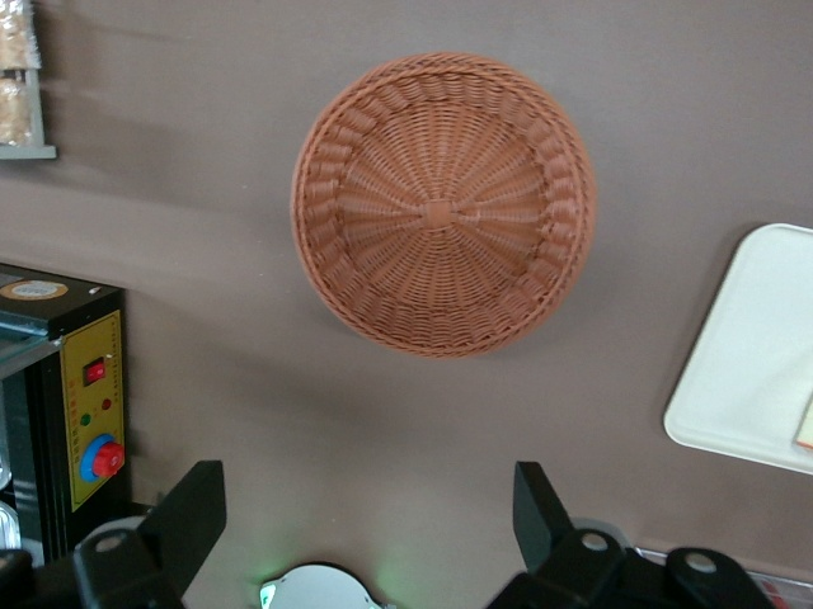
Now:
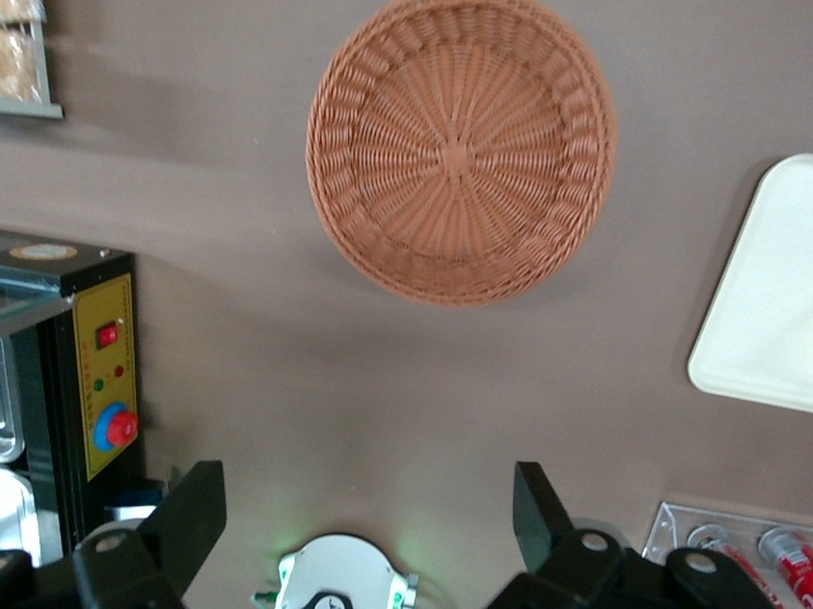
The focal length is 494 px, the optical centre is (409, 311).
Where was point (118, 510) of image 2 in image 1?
hidden
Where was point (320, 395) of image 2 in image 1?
[304, 431]
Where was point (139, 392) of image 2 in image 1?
[126, 422]
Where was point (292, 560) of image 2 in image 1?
[273, 587]
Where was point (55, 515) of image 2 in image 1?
[39, 545]
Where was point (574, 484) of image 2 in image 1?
hidden
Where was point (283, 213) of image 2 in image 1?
[270, 257]
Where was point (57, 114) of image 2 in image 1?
[51, 155]
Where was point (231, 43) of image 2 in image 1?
[222, 93]
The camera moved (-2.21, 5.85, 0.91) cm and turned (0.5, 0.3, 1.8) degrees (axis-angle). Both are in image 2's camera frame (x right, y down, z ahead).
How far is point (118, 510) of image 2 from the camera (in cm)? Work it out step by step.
Same point in image 1: hidden, so can't triangulate
Depth by eye ≈ 62.8 cm
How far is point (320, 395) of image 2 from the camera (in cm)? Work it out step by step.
Same point in image 1: (304, 431)
Lens distortion: small
Without the rotation = (304, 431) rotated by (-0.5, -0.3, -1.8) degrees = (305, 439)
Disparity in y = 439 - 395 = 44 px
Pixels from centre = 439 - 311 = 128 px
Depth = (focal length · move down - pixels from centre · move ahead) / disparity = (494 · 5.85 - 128 · 0.91) / 44 = (2889.9 - 116.48) / 44 = 2773.42 / 44 = 63.0 cm
